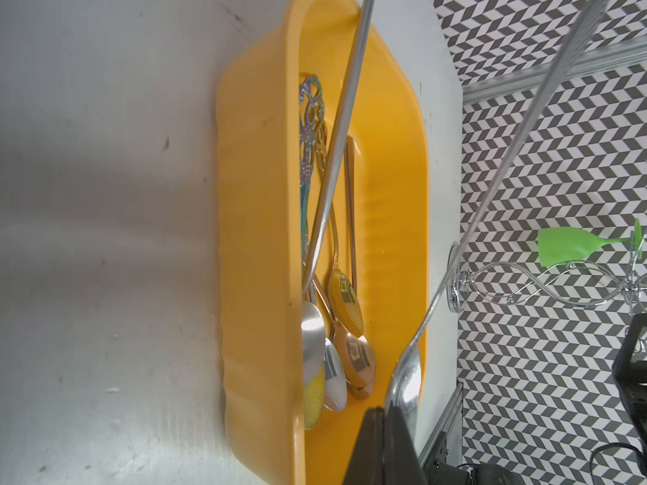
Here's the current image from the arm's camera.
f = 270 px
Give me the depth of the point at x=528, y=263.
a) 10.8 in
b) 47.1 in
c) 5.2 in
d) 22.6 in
d) 22.6 in

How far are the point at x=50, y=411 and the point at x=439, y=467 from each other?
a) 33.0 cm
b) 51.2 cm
b) 51.2 cm

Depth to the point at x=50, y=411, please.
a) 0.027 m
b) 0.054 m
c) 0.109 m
c) 0.109 m

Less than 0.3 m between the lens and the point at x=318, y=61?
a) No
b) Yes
b) Yes

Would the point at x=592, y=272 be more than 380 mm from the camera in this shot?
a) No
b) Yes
b) Yes

